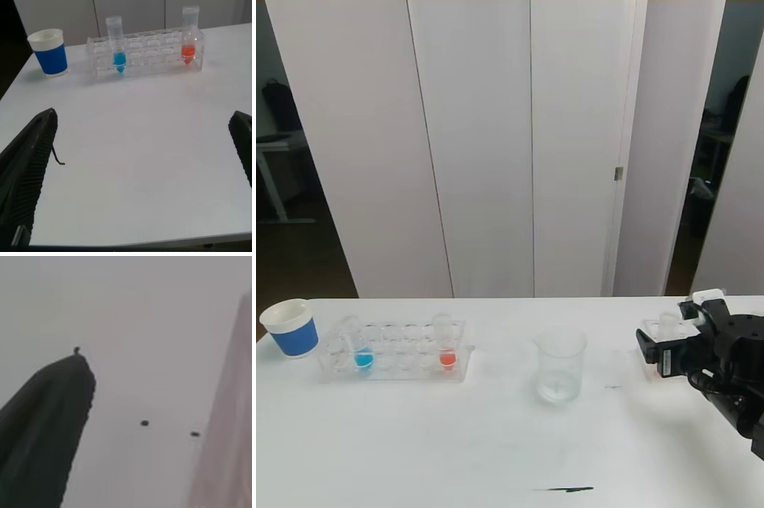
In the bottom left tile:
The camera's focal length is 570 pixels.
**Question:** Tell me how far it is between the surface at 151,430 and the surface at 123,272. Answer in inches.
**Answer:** 4

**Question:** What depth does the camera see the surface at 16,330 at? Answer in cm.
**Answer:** 26

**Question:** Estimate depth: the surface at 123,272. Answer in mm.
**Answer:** 281

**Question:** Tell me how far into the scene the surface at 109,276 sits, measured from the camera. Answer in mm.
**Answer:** 280

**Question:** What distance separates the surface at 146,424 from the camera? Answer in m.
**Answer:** 0.23

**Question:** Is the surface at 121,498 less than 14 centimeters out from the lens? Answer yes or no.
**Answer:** no

